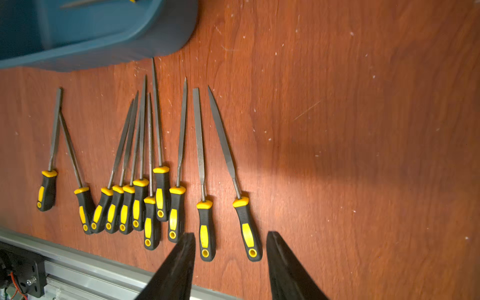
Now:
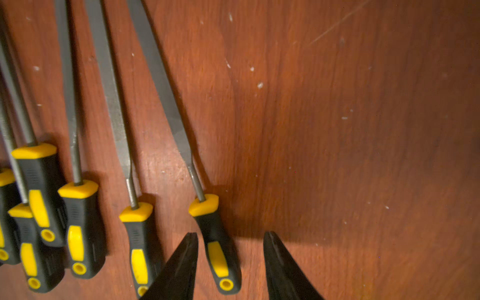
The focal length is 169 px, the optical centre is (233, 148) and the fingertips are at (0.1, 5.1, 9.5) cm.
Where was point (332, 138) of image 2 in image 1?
[311, 166]
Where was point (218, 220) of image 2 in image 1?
[248, 210]
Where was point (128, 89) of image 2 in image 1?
[206, 141]
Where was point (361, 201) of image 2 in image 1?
[336, 206]
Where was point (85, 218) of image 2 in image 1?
[179, 205]
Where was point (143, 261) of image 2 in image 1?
[206, 233]
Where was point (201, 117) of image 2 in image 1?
[240, 154]
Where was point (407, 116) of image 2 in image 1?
[353, 155]
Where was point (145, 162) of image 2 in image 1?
[210, 177]
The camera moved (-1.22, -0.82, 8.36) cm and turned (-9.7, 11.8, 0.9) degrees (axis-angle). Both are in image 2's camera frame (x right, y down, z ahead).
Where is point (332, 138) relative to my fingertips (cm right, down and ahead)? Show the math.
In image 1: (311, 166)
Lens distortion: small
Without the rotation = (311, 166) rotated by (9.7, -11.8, -0.9) degrees = (272, 136)
Disparity in x = 272 - 332 = -60 px
Pixels from centre = 272 - 233 = 39 px
Depth = (focal length * move right - pixels from centre * move ahead) / disparity = (169 * (-1.22) - 39 * 8.36) / (-60) = (-206.18 - 326.04) / (-60) = -532.22 / (-60) = 8.9 cm
Right of the camera = (x - centre x) * depth / focal length = (332 - 233) * 8.9 / 169 = 5.2 cm
Down from the camera = (y - centre y) * depth / focal length = (138 - 148) * 8.9 / 169 = -0.5 cm
From the fingertips = (right, down, depth) - fingertips = (5.2, -0.5, 8.9) - (0.1, 5.1, 9.5) = (5.1, -5.6, -0.6) cm
Between the fingers? no
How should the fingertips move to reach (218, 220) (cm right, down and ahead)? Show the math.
In image 1: (248, 210)
Lens distortion: small
Without the rotation = (248, 210) rotated by (9.7, -11.8, -0.9) degrees = (214, 179)
Disparity in y = 179 - 220 = -41 px
Pixels from centre = 179 - 148 = 31 px
Depth = (focal length * move down - pixels from centre * move ahead) / disparity = (169 * (-0.82) - 31 * 8.36) / (-41) = (-138.58 - 259.16) / (-41) = -397.74 / (-41) = 9.7 cm
Right of the camera: about -0.9 cm
Down from the camera: about 3.9 cm
From the fingertips = (right, down, depth) - fingertips = (-0.9, 3.9, 9.7) - (0.1, 5.1, 9.5) = (-1.0, -1.2, 0.2) cm
Between the fingers? maybe
